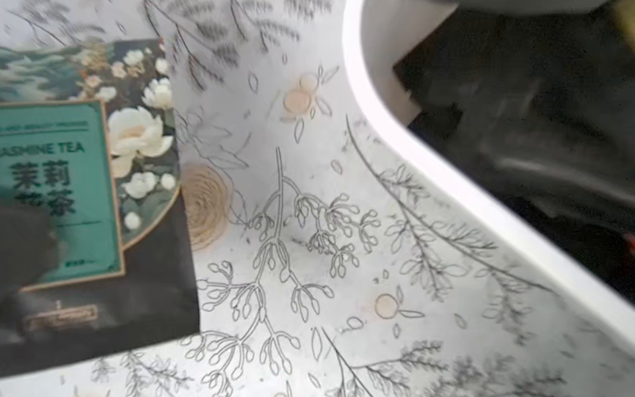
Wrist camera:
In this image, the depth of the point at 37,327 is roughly 13.6 centimetres.
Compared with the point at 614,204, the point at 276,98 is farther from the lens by 9.5 centimetres.
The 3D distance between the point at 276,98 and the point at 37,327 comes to 13.2 centimetres.
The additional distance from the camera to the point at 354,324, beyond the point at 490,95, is 3.0 centimetres.
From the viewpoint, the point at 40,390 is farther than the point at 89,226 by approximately 7.0 centimetres.
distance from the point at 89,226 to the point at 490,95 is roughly 12.8 centimetres
